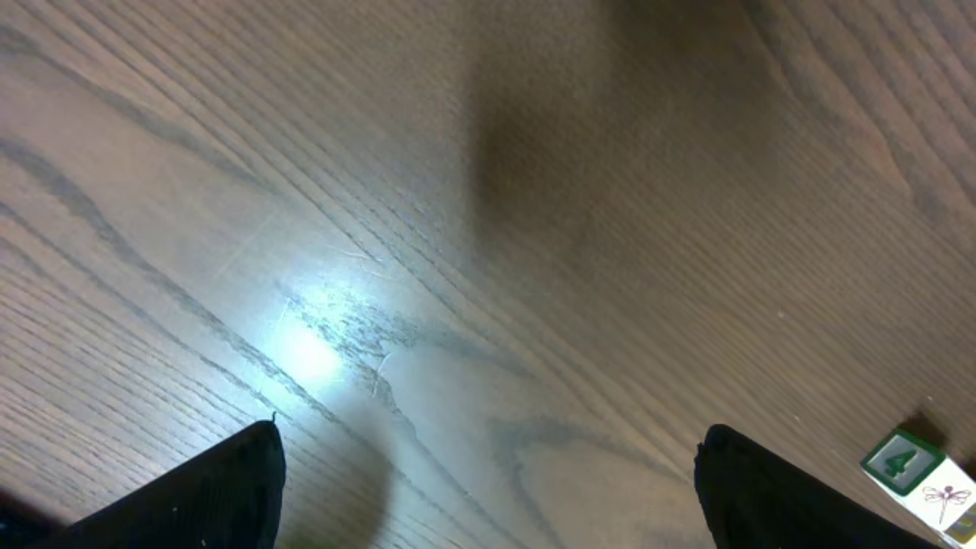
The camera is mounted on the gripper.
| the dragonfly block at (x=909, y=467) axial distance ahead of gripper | 10.9 cm |
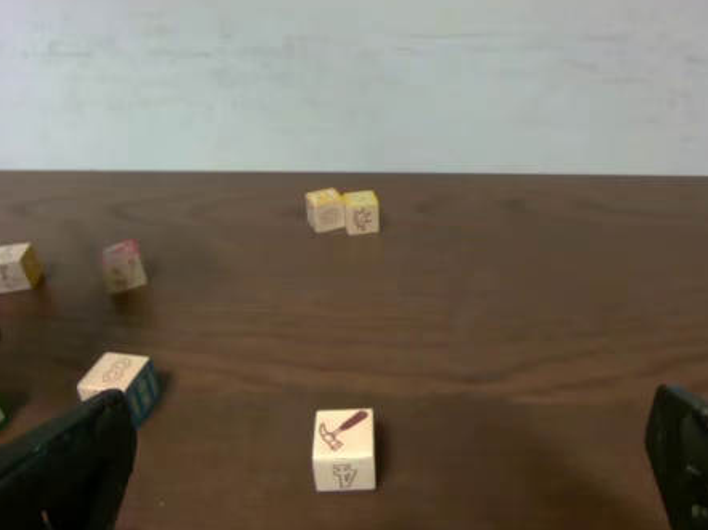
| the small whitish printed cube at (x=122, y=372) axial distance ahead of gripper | 16.6 cm |
